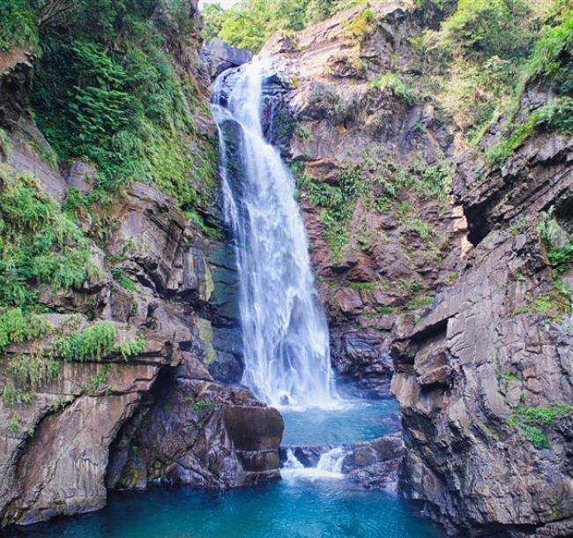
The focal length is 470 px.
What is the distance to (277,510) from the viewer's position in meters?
10.5

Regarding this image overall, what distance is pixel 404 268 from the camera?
2388cm

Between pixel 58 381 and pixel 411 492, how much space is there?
791 cm

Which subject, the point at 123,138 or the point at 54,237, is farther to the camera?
the point at 123,138

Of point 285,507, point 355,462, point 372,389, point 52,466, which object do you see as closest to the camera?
point 52,466

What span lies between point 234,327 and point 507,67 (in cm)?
2236

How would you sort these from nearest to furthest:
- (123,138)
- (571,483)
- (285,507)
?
(571,483) < (285,507) < (123,138)

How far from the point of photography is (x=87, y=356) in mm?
9625

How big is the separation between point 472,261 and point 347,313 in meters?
14.0

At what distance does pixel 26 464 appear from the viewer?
8727 millimetres

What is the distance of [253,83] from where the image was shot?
2781 cm

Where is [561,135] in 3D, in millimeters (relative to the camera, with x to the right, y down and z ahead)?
(4643, -2258, 7992)

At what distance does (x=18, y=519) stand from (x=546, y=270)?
10.1 meters

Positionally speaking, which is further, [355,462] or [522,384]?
[355,462]

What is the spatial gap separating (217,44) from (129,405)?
93.2 feet

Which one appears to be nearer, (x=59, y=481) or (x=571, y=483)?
(x=571, y=483)

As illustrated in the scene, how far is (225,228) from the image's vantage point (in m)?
19.9

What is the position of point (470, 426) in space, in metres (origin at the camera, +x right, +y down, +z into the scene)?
(3.06, 2.62, 7.87)

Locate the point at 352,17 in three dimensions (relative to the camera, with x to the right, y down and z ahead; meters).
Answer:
(4.13, -15.83, 29.72)

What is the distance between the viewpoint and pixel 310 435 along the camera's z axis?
14.8m

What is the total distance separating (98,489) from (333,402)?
12.3 metres

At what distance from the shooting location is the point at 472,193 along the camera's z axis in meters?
9.92

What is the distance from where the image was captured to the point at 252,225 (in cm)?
2161
